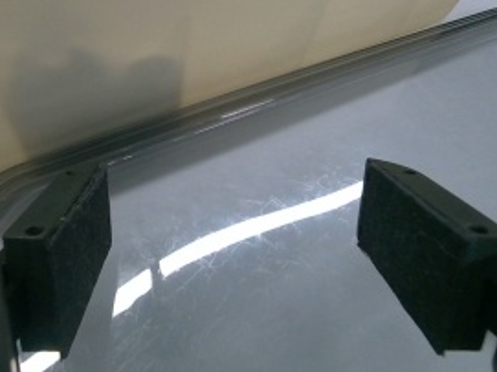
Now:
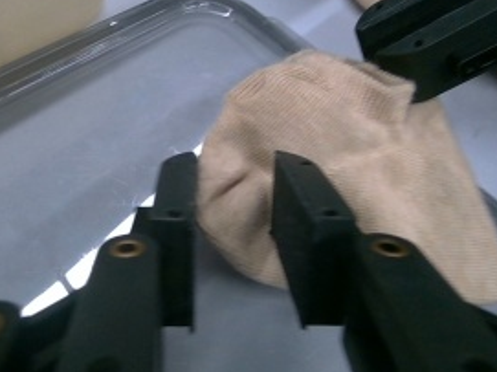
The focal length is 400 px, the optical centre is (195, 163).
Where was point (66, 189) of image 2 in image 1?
[458, 126]
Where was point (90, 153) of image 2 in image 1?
[467, 106]
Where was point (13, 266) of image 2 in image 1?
[437, 165]
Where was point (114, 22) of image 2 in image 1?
[459, 23]
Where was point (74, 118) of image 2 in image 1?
[447, 82]
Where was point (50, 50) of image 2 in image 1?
[419, 34]
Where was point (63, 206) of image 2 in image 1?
[459, 136]
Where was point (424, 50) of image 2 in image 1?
moved
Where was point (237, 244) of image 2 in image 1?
out of view
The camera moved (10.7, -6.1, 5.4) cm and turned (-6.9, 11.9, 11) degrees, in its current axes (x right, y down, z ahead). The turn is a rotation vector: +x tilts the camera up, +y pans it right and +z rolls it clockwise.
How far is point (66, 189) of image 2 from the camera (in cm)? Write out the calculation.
Same point in image 1: (458, 126)
Lens distortion: small
Without the rotation = (458, 126) rotated by (6.9, -11.9, -11) degrees = (342, 45)
Disparity in x = 342 − 66 = 276 px
Pixels from centre = 342 − 195 = 147 px
Depth = (focal length × move right − pixels from centre × move ahead) ÷ disparity = (400 × 10.7 − 147 × 5.4) ÷ 276 = (4280 − 793.8) ÷ 276 = 3486.2 ÷ 276 = 12.6 cm
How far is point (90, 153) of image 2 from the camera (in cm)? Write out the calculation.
Same point in image 1: (467, 106)
Lens distortion: small
Without the rotation = (467, 106) rotated by (6.9, -11.9, -11) degrees = (347, 25)
Disparity in x = 347 − 90 = 257 px
Pixels from centre = 347 − 195 = 152 px
Depth = (focal length × move right − pixels from centre × move ahead) ÷ disparity = (400 × 10.7 − 152 × 5.4) ÷ 257 = (4280 − 820.8) ÷ 257 = 3459.2 ÷ 257 = 13.5 cm
